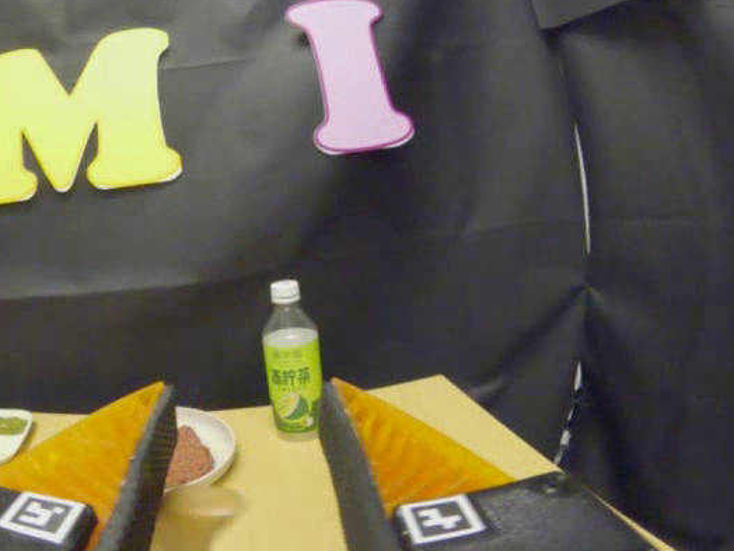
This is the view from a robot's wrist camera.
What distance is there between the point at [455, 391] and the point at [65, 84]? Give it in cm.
I get 81.1 cm.

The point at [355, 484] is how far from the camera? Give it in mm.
I'd say 91 mm.

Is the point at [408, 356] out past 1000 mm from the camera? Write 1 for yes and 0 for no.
0

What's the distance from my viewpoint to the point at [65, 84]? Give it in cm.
The depth is 54.8 cm.

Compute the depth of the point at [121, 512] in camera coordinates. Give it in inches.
2.7 in from the camera.

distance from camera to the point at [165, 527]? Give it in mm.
About 325 mm.

